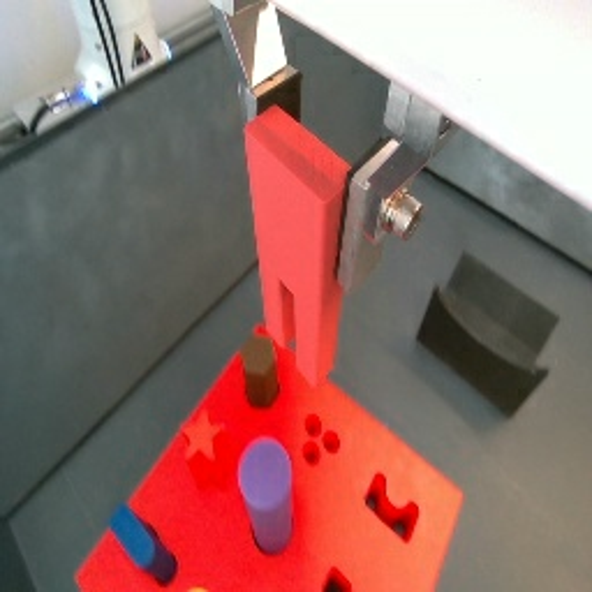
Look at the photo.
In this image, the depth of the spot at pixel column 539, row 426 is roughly 39.0 centimetres.
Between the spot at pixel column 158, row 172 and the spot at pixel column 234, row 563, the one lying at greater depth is the spot at pixel column 158, row 172.
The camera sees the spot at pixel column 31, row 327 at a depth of 35.6 centimetres.
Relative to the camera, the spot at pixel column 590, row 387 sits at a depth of 41.1 centimetres.
